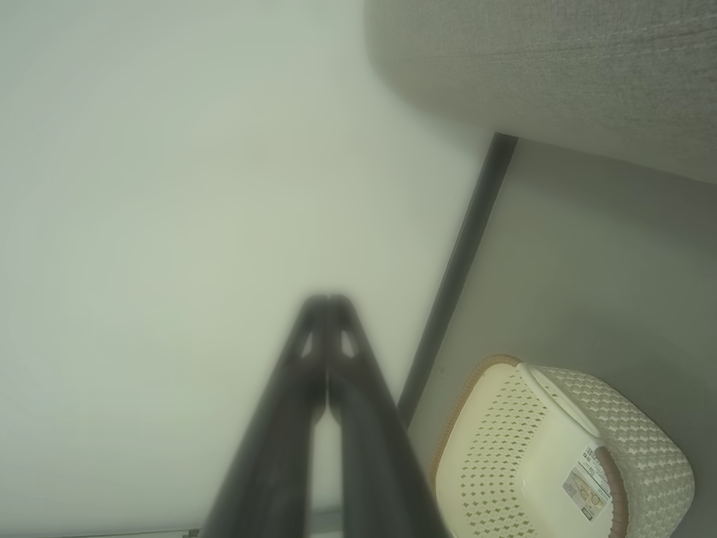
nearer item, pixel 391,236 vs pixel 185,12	pixel 185,12
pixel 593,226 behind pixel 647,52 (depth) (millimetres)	360
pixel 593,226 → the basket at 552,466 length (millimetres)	332
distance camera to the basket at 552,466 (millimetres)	536
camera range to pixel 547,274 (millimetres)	585
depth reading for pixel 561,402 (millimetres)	381
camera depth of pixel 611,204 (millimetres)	502
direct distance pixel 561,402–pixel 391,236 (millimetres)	382
